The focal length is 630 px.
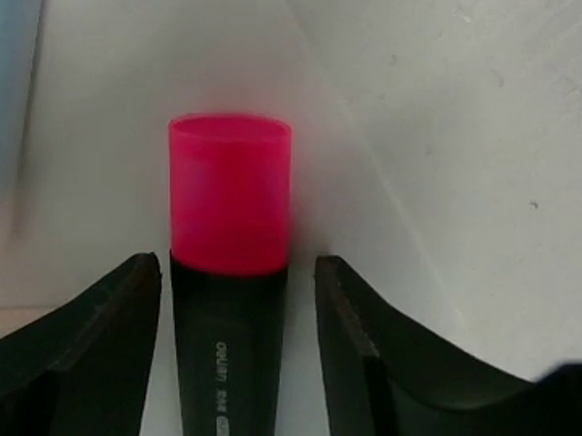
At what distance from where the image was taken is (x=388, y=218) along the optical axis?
14.6 centimetres

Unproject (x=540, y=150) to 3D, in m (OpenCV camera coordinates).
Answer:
(0.052, -0.014, 0.135)

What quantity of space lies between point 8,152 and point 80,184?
0.059ft

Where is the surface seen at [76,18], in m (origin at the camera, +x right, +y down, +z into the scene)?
(-0.047, -0.044, 0.134)

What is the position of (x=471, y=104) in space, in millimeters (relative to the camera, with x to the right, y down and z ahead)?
(37, -24, 132)

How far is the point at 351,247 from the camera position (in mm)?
150

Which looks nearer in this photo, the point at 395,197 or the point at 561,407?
the point at 561,407

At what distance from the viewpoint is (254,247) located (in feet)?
0.442

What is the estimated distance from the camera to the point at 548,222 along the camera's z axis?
141 millimetres

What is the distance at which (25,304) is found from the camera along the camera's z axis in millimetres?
171

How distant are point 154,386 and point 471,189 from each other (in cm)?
10.2

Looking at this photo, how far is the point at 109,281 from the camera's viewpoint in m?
0.123

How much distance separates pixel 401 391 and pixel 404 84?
0.262 ft

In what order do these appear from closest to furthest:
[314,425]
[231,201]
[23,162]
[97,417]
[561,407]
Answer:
[561,407], [97,417], [231,201], [23,162], [314,425]

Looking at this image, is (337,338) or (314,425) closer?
(337,338)

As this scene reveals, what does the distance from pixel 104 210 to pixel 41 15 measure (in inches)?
1.88

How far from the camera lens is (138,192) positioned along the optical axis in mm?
151

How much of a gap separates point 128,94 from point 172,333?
0.066 meters

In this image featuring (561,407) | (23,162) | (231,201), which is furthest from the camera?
(23,162)

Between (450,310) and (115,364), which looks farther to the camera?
(450,310)

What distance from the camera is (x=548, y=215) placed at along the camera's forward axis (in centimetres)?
14.1

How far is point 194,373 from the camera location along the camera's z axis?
0.506ft

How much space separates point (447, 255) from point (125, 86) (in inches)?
3.27
